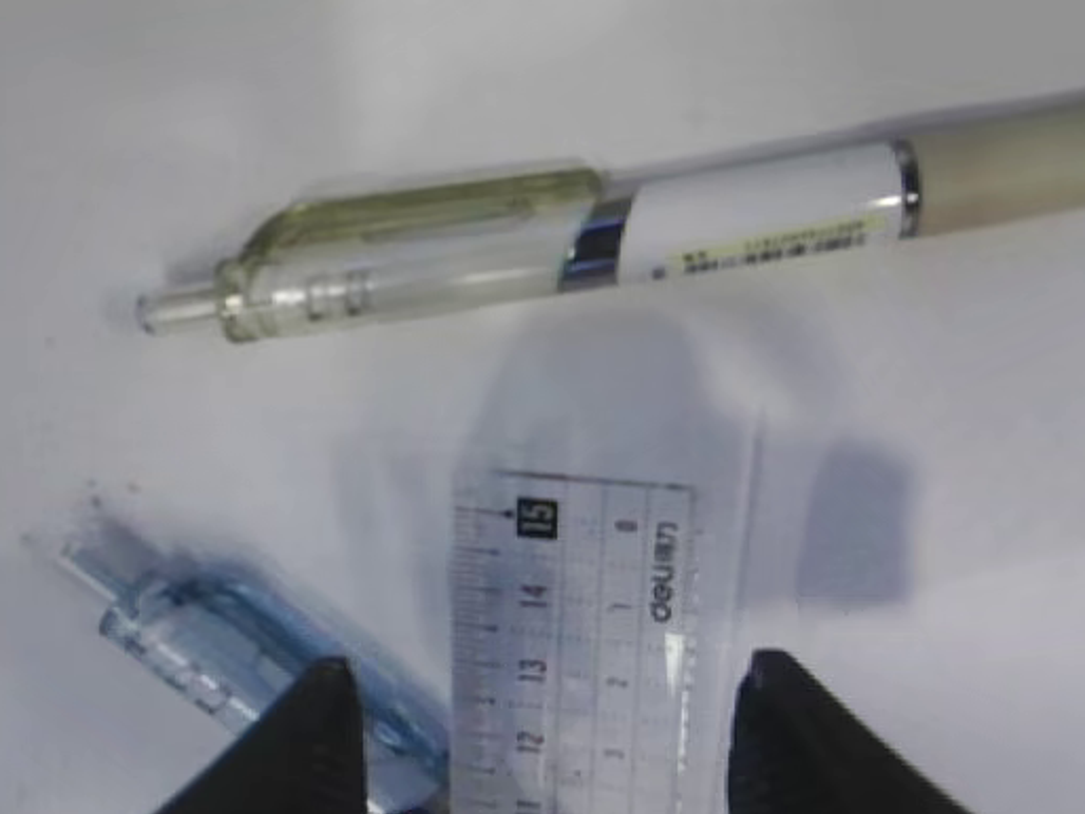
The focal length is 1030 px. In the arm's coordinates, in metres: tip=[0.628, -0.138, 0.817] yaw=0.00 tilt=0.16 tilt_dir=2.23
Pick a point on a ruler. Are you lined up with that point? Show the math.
Ruler: pixel (573, 568)
Spot straight below the gripper: (545, 643)
Gap right in the image ≈ 0.004 m
Gap up in the image ≈ 0.011 m
Image right, in the arm's axes = (cos(yaw), sin(yaw)) = (cos(0.00), sin(0.00)) = (1.000, 0.000)
Image up, in the arm's axes = (-sin(yaw), cos(yaw)) = (0.000, 1.000)
Move = gap right × image right + gap up × image up = 0.004 × (1.000, 0.000) + 0.011 × (0.000, 1.000) = (0.004, 0.011) m
Goal = tip + move = (0.628, -0.138) + (0.004, 0.011) = (0.632, -0.127) m
Length of the move = √(0.004² + 0.011²) = 0.012 m
Lined up (within 0.02 m)? 0.012 < 0.02, so yes
